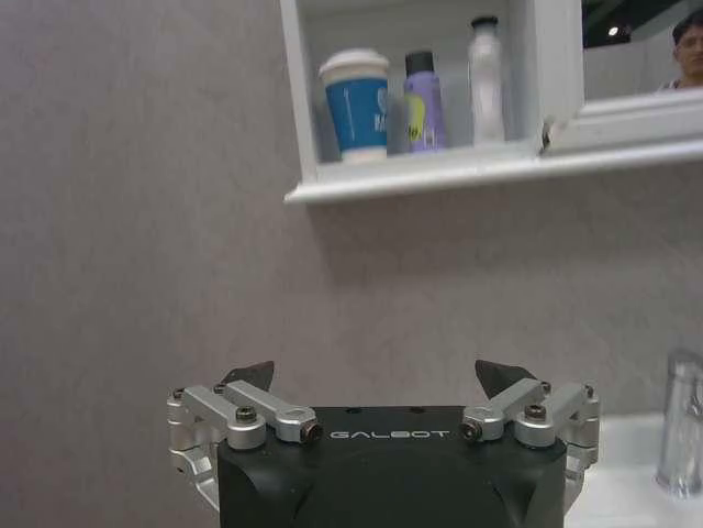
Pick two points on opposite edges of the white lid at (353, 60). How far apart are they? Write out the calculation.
True size: about 7.1 cm
Endpoints: (324, 63), (384, 57)
Size in pixels = sqrt((384 - 324)^2 + (63 - 57)^2) = 60 px
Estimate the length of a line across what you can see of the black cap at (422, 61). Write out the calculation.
True size: about 3.3 cm
Endpoints: (406, 65), (432, 59)
Size in pixels = sqrt((432 - 406)^2 + (65 - 59)^2) = 27 px
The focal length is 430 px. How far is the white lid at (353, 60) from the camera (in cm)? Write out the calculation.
Distance from the camera = focal length * true size / size in pixels = 430 * 7.1 / 60 = 50.9 cm
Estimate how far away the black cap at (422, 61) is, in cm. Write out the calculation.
Distance from the camera = focal length * true size / size in pixels = 430 * 3.3 / 27 = 52.6 cm
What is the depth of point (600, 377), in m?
0.637
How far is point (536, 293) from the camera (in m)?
0.622
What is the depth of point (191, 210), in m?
0.640
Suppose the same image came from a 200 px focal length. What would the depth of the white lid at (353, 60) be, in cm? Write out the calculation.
Distance from the camera = focal length * true size / size in pixels = 200 * 7.1 / 60 = 23.7 cm
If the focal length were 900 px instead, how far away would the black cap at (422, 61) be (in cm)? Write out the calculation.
Distance from the camera = focal length * true size / size in pixels = 900 * 3.3 / 27 = 110.0 cm
